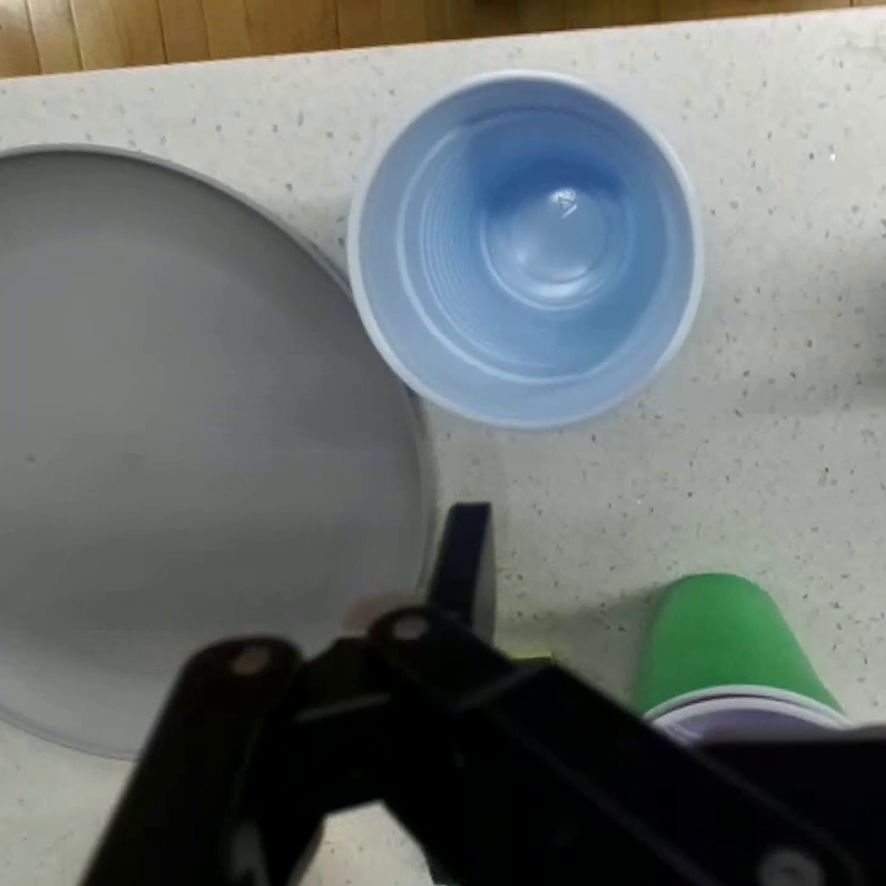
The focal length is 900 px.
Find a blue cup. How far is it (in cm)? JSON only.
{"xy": [523, 247], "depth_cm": 35.0}
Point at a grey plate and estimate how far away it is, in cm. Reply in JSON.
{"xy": [118, 435], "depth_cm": 38.2}
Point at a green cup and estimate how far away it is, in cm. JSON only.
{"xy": [720, 647], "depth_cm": 29.6}
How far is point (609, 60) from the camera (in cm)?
33.2
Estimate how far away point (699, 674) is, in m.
0.28
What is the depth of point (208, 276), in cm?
35.8
